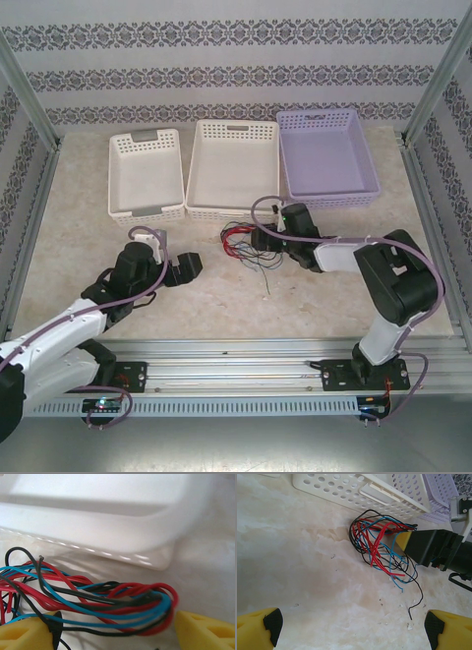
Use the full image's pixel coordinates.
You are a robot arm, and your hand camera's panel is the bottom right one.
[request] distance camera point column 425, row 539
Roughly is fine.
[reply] approx. 0.22 m
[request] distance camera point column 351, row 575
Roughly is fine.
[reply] approx. 0.23 m
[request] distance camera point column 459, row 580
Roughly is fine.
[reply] approx. 0.49 m
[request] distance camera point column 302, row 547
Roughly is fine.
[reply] approx. 0.19 m
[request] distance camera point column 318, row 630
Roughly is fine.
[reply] approx. 0.17 m
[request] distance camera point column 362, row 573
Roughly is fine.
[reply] approx. 0.24 m
